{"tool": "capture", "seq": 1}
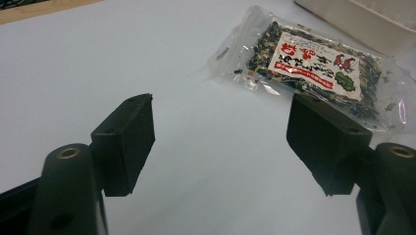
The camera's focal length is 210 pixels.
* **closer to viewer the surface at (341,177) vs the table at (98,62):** the surface at (341,177)
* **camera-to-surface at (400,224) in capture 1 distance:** 48 mm
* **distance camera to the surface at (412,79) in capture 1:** 296 mm
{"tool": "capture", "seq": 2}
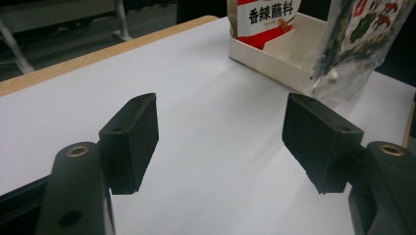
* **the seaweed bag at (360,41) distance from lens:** 230 mm
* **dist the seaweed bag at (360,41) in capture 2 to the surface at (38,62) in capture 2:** 1914 mm
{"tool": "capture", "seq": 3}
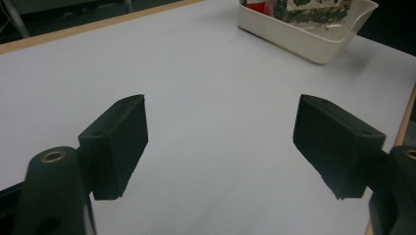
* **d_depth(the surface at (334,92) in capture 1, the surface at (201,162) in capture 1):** 54 mm
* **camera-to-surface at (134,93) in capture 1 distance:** 249 mm
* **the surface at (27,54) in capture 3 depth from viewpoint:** 332 mm
